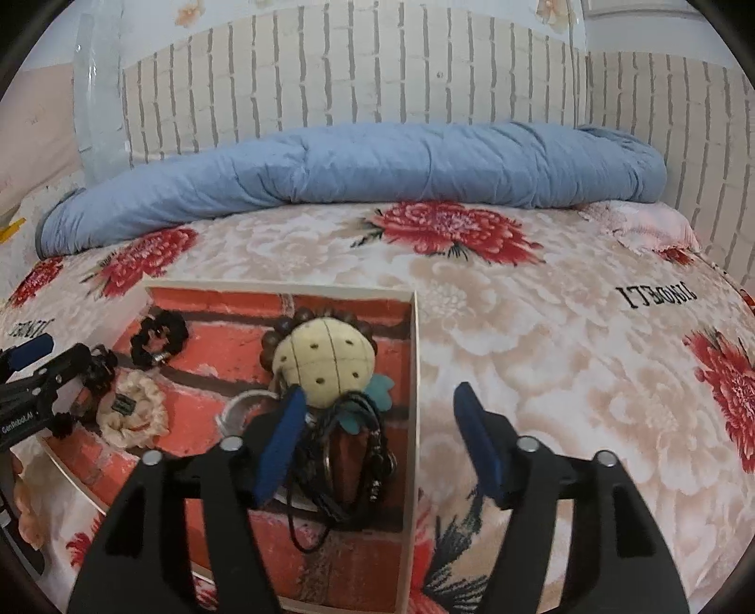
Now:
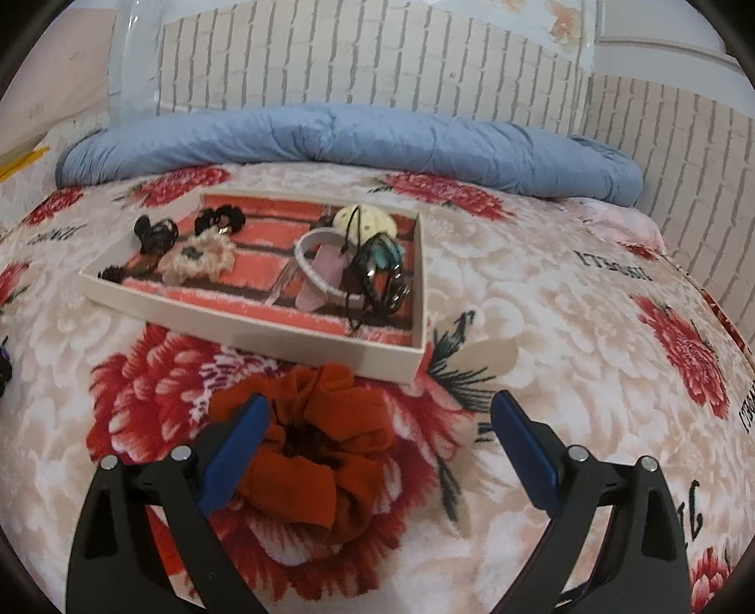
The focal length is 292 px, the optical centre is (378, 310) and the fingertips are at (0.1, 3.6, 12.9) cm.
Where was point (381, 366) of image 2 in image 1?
out of view
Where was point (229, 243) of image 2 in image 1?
[158, 394]
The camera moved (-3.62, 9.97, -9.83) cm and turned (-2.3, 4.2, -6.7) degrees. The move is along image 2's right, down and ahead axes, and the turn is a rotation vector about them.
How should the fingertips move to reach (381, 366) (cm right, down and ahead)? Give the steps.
Same point in image 1: out of view, so can't triangulate
Depth by eye ≈ 17.8 cm
Right of the camera = (x − centre x) × depth ÷ focal length = (381 − 378) × 17.8 ÷ 292 = 0.2 cm
Down from the camera = (y − centre y) × depth ÷ focal length = (366 − 310) × 17.8 ÷ 292 = 3.4 cm
Offset = (right, down, depth) − fingertips = (0.2, 3.4, 17.8) − (0.1, 3.6, 12.9) = (0.1, -0.2, 4.9) cm
Between the fingers? no
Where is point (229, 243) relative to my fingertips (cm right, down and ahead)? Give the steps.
Same point in image 1: (158, 394)
Lens distortion: too large to triangulate
Depth by eye ≈ 25.0 cm
Right of the camera ≈ -14.4 cm
Down from the camera ≈ -6.4 cm
Offset = (right, down, depth) − fingertips = (-14.4, -6.4, 25.0) − (0.1, 3.6, 12.9) = (-14.5, -10.0, 12.1) cm
Between the fingers? no
